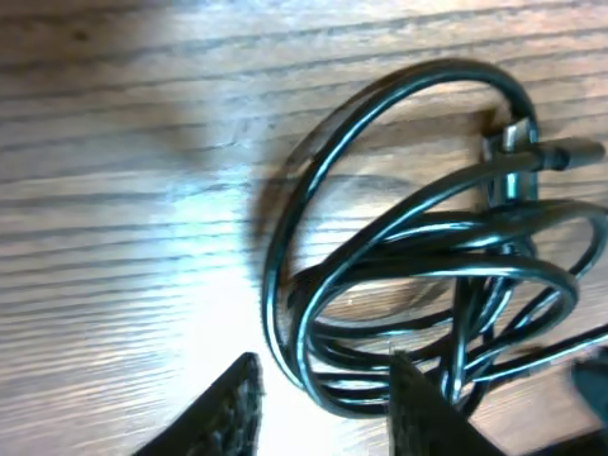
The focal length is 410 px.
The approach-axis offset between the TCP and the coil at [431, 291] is 68 millimeters.
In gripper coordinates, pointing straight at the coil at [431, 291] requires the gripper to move down.
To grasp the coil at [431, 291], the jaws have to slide right.
